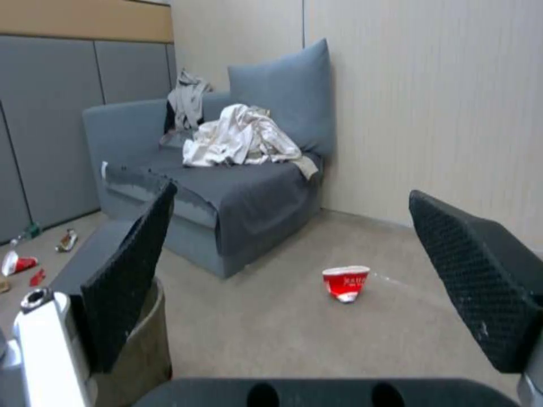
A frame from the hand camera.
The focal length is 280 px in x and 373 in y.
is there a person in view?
No, nobody visible.
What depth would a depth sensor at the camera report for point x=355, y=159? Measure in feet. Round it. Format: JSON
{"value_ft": 5}
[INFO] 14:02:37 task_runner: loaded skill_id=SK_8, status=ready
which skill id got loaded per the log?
The loaded skill id is SK_8.
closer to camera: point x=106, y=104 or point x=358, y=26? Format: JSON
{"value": "point x=358, y=26"}
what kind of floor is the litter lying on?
It's a plain beige-grey indoor floor.
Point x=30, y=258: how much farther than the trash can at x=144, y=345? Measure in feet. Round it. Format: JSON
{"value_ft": 3}
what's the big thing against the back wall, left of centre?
It's a blue-grey upholstered sofa seat.
